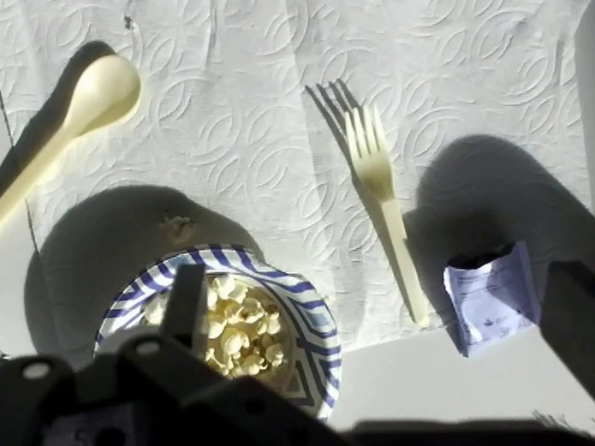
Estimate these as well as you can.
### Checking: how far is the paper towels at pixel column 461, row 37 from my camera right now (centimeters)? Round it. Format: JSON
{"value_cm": 40}

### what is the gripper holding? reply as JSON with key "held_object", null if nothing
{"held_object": null}

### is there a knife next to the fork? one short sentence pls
No, there's no knife next to the fork.

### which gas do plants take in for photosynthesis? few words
Carbon dioxide

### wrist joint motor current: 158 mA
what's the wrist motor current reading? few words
158 mA

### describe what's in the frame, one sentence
A top-down view of a blue-and-white patterned bowl of popcorn, a cream fork and spoon, and a small lavender packet on an embossed white paper sheet, with black gripper parts along the bottom edge.

